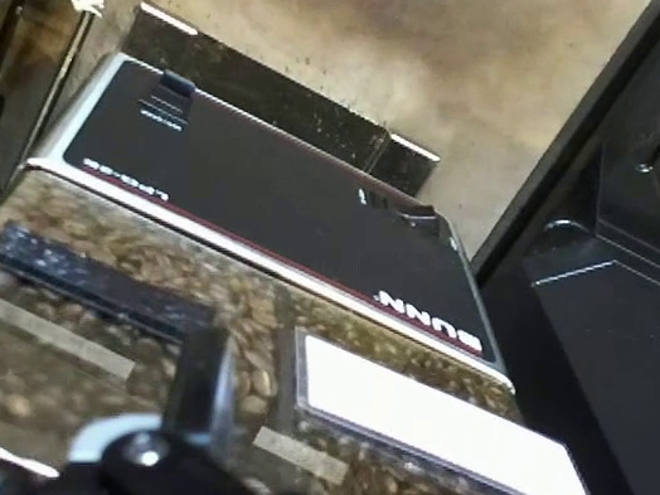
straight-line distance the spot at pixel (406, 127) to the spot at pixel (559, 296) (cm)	14.7
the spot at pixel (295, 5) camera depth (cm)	56.6
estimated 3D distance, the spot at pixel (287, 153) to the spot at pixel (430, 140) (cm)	18.0
